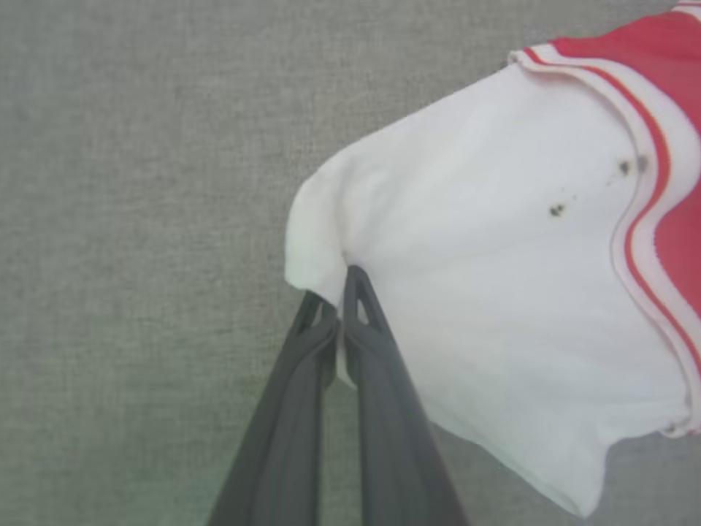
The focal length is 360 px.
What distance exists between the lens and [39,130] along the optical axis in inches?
5.22

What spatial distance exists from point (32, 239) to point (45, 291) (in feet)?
0.07

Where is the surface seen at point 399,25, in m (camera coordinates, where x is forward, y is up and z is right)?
(0.140, 0.097, 0.020)

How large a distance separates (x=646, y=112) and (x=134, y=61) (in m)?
0.19

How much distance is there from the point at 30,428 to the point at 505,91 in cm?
19.7

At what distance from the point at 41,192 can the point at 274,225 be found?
8.7 centimetres

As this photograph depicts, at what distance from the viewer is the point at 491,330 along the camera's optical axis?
0.11 m

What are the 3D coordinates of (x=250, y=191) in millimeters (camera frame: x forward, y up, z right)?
(126, 25, -36)

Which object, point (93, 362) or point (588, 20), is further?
point (588, 20)

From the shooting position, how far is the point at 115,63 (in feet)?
0.45

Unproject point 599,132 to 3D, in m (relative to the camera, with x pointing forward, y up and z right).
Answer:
(0.118, 0.045, 0.086)

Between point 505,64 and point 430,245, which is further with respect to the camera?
point 505,64

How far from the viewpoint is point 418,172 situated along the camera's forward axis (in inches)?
4.56

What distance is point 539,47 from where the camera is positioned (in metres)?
0.13

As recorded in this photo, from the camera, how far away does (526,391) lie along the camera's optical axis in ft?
0.36

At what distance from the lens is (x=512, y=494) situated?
0.11 m

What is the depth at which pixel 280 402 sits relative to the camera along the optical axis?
6.4 cm

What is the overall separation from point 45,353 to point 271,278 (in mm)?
78

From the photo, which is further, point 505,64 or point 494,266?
point 505,64

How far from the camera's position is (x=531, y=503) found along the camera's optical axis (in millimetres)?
112

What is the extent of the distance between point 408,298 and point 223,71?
112 mm
